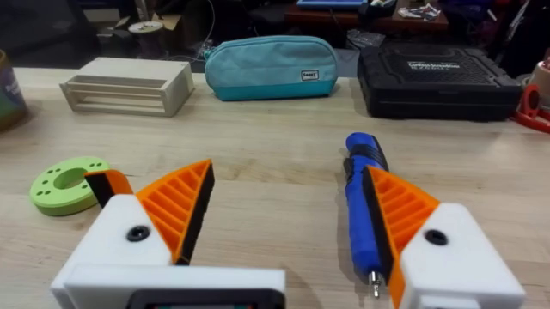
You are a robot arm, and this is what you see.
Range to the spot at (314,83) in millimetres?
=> 562 millimetres.
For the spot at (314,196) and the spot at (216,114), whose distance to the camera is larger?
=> The spot at (216,114).
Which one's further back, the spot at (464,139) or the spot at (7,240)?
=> The spot at (464,139).
